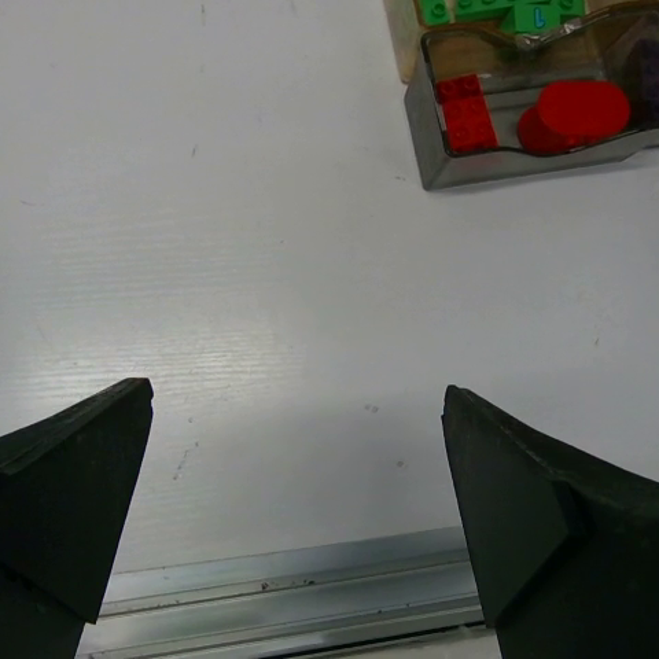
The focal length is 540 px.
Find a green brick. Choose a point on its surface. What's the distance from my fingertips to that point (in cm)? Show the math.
Where the fingertips would meet: pixel (293, 395), depth: about 14.9 cm
Green brick: pixel (527, 19), depth: about 35.9 cm
Forward = object depth - fingertip depth = 35.9 - 14.9 = 21.0 cm
Right of the fingertips: about 14.9 cm
Down from the fingertips: about -22.8 cm
Total distance = sqrt(forward^2 + right^2 + down^2) = sqrt(21.0^2 + 14.9^2 + (-22.8)^2) = 34.4 cm
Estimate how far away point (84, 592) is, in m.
0.11
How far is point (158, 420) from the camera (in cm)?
34.7
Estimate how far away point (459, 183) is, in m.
0.37
